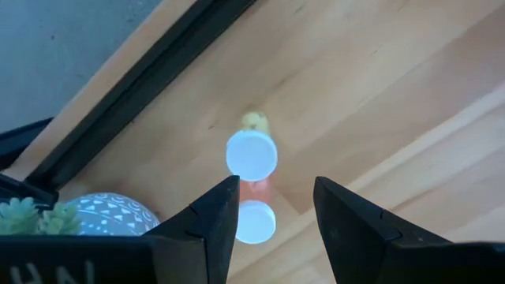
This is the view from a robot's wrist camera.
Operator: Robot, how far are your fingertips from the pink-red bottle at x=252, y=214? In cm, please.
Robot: 3.7 cm
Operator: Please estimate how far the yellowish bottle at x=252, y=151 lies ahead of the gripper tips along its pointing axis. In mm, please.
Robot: 20 mm
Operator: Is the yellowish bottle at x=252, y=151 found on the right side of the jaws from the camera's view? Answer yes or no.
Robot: No
